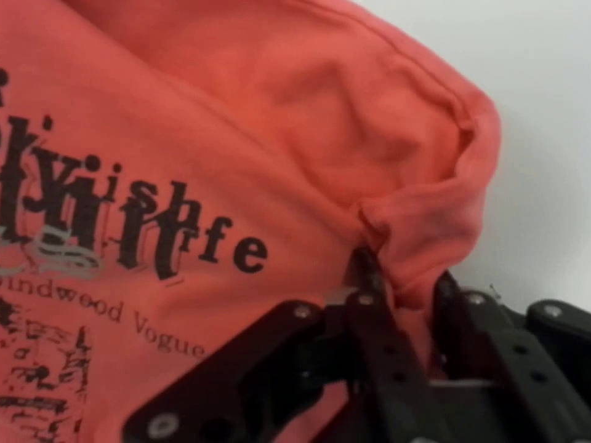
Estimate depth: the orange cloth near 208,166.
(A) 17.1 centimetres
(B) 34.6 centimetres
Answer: A
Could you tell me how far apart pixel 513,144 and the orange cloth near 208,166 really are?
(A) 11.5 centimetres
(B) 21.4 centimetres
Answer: A
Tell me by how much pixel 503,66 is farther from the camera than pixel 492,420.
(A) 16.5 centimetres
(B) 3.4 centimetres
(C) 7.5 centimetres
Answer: C
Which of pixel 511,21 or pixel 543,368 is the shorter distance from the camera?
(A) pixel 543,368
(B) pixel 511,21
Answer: A
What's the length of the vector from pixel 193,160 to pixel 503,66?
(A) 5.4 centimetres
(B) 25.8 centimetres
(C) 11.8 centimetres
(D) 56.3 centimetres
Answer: C
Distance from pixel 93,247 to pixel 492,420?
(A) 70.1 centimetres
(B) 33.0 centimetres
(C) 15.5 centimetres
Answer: C
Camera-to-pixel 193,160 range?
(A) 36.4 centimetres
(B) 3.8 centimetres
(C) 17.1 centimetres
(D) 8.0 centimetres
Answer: C
